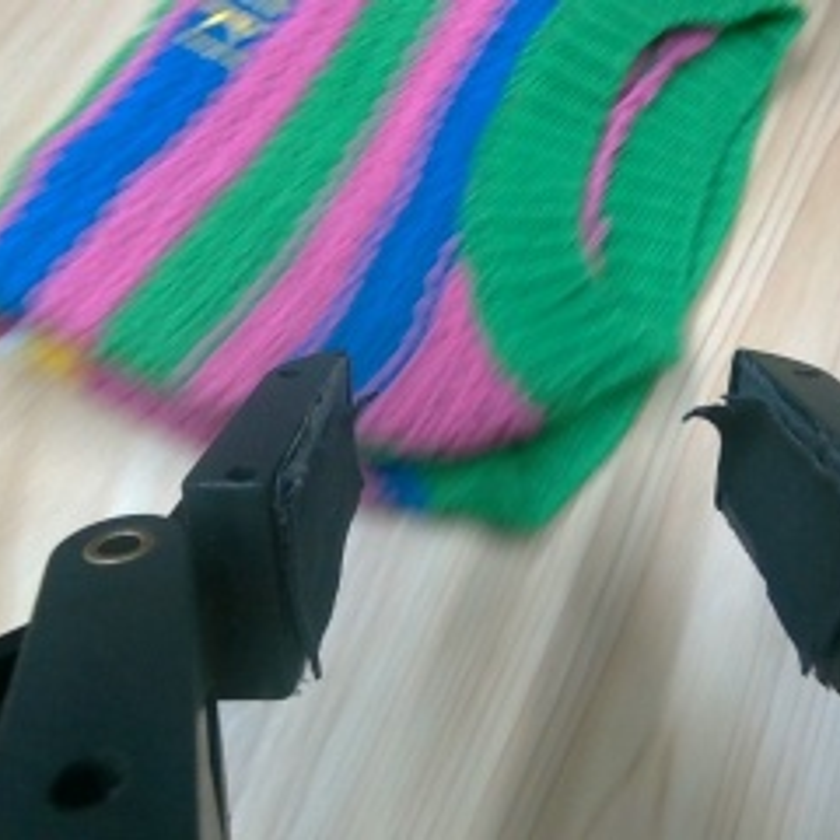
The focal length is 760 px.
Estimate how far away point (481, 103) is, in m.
0.16
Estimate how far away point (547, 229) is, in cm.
14.7
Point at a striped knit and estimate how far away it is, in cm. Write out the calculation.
Location: (323, 211)
Opposite edges: (93, 84), (699, 290)
Size in the image = √((699 - 93)² + (290 - 84)²) = 640 px
Actual size ≈ 13.5 cm
Distance from the camera = focal length · actual size / size in the image = 760 · 13.5 / 640 = 16.0 cm
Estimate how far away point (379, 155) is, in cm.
15.4
